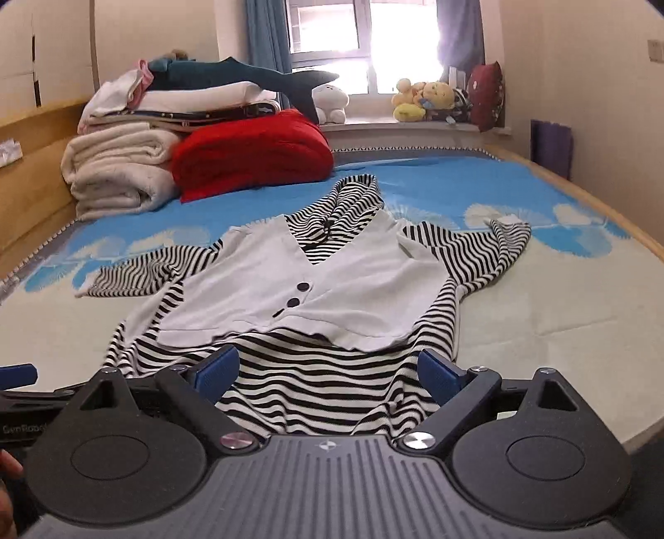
Any idea how far the shark plush located at (x=248, y=78) is from the red blanket located at (x=248, y=153)?
=> 375 millimeters
Find how much deeper point (x=352, y=18) is than point (x=572, y=306) in this image.
=> 1340 millimeters
Which is nearer in depth, the red blanket located at (x=248, y=153) or point (x=406, y=76)?
=> the red blanket located at (x=248, y=153)
How much is the distance from point (x=243, y=341) to point (x=406, y=76)?
=> 2373 millimeters
How far is the shark plush located at (x=248, y=78) from me, looking through this camera?
=> 1023 millimeters
